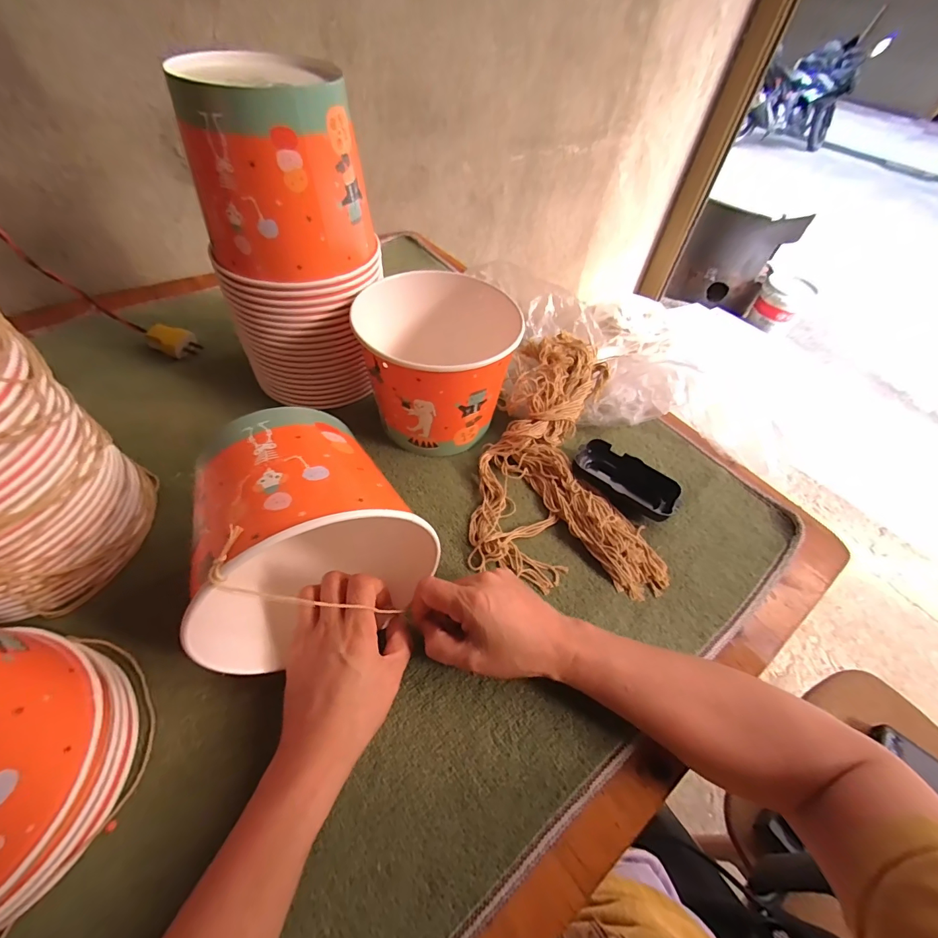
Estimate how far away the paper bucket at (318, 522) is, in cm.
32.0
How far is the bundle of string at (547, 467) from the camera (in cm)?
47.2
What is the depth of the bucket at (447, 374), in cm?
46.4
